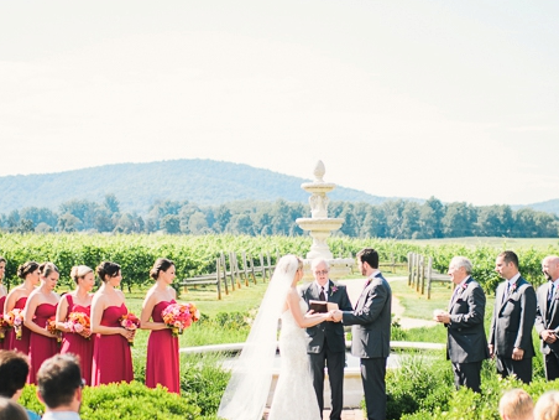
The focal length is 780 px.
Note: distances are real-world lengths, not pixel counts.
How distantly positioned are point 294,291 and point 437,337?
715cm

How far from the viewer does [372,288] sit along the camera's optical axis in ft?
28.7

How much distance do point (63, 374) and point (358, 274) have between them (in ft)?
75.7

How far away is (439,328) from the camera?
52.7ft

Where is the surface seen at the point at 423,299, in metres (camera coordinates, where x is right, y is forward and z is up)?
(5.26, 28.17, -3.26)

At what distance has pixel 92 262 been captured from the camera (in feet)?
113

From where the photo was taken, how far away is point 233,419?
359 inches

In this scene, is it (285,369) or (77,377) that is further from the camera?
(285,369)

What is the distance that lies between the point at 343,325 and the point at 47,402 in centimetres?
562

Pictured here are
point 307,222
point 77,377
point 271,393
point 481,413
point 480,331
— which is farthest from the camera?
point 307,222

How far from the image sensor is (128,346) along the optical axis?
881 cm

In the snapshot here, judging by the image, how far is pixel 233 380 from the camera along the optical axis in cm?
927

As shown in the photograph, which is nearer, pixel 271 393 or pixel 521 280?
pixel 521 280

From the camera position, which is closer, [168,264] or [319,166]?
[168,264]

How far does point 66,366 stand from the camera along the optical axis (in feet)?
12.5

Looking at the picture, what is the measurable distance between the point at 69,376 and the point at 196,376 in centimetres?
666

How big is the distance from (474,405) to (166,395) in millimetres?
2693

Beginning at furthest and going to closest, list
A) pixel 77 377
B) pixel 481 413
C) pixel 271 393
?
pixel 271 393 → pixel 481 413 → pixel 77 377

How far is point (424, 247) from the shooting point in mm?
44628

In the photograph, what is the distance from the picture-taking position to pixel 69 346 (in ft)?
29.3

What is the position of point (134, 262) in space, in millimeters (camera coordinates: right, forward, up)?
(-6024, 32912, -2183)

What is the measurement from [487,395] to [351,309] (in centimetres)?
248

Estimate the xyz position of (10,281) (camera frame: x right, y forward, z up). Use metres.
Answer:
(-11.19, 33.25, -3.02)
